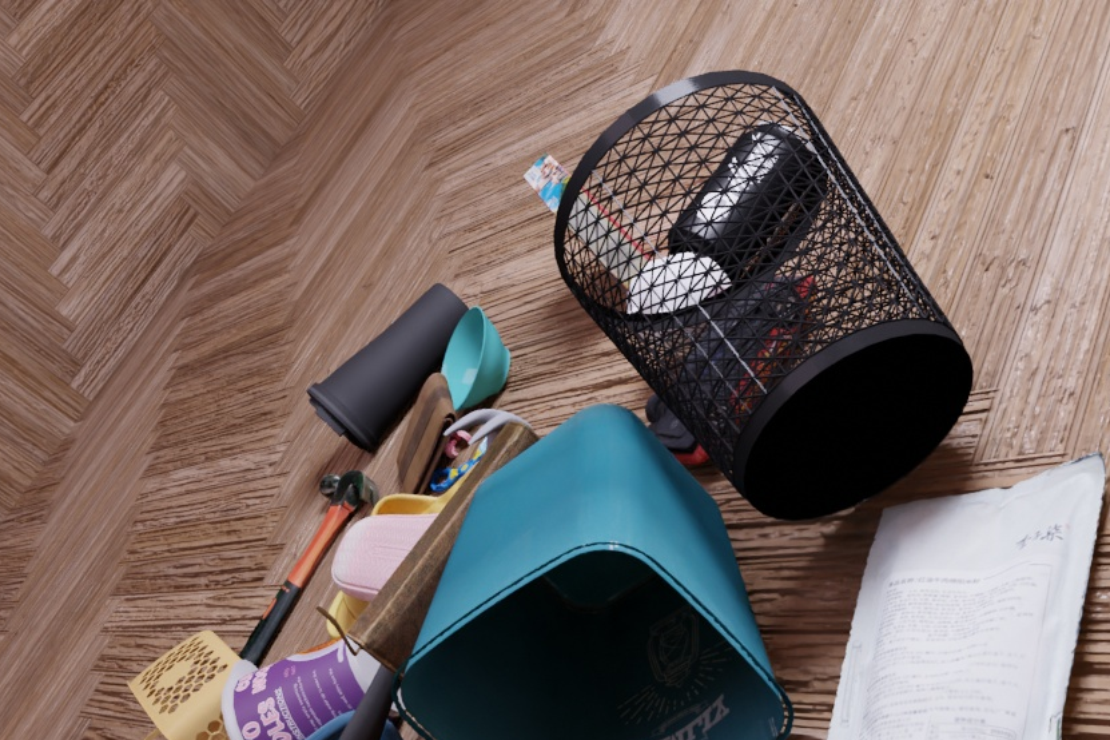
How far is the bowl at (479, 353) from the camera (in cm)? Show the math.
Opposite edges: (473, 307), (473, 408)
True size parallel to the image plane ≈ 11.1 cm
Size in pixels = 408 - 307 = 101 px
Focal length ≈ 1230 px
Depth = focal length · true size / size in pixels = 1230 · 11.1 / 101 = 135.2 cm
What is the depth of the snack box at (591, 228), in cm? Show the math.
Opposite edges: (538, 158), (642, 268)
True size parallel to the image plane ≈ 15.6 cm
Size in pixels = √((642 - 538)² + (268 - 158)²) = 151 px
Depth = focal length · true size / size in pixels = 1230 · 15.6 / 151 = 127.1 cm
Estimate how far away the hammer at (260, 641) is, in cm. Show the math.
Opposite edges: (365, 474), (239, 655)
True size parallel to the image plane ≈ 24.4 cm
Size in pixels = √((365 - 239)² + (655 - 474)²) = 221 px
Depth = focal length · true size / size in pixels = 1230 · 24.4 / 221 = 135.8 cm
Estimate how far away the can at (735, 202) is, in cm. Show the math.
Opposite edges: (803, 140), (712, 260)
True size parallel to the image plane ≈ 14.0 cm
Size in pixels = √((803 - 712)² + (260 - 140)²) = 151 px
Depth = focal length · true size / size in pixels = 1230 · 14.0 / 151 = 114.0 cm
